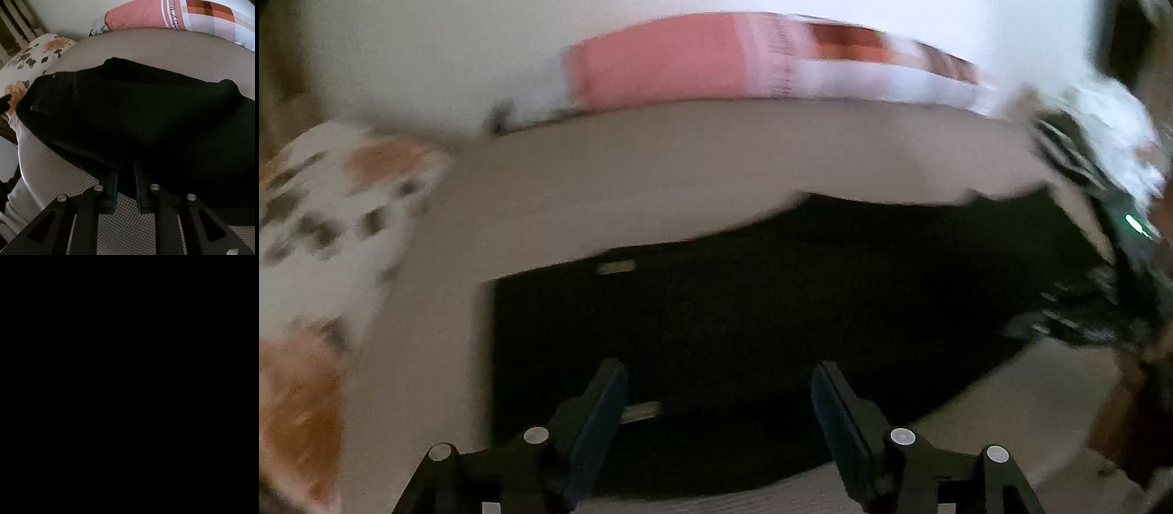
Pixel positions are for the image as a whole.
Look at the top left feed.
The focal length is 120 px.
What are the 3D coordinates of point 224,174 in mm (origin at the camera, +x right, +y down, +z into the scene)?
(113, 52, 98)

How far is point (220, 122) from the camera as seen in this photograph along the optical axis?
12.8cm

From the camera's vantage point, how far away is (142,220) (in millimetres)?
100

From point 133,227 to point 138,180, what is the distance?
66mm

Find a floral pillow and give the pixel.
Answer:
[27, 62]

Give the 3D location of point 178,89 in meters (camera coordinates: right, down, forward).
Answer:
(0.077, -0.059, 0.166)

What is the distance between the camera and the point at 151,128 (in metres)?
0.144

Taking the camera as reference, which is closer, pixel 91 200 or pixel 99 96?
pixel 91 200

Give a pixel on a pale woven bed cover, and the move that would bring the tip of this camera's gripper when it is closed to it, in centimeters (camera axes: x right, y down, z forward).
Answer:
[165,51], offset (9.5, -23.2, 11.9)

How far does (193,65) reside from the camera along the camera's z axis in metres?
0.197

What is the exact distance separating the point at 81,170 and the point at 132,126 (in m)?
0.092

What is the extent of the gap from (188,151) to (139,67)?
173 millimetres

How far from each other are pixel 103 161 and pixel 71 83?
21.3 cm

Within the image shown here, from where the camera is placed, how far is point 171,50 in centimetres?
24.3

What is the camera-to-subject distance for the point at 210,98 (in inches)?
5.53

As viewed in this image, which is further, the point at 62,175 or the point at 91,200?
the point at 62,175

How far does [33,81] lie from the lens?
452 mm

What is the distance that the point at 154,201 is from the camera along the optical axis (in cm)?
6.7

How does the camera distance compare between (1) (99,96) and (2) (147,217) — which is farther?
(1) (99,96)
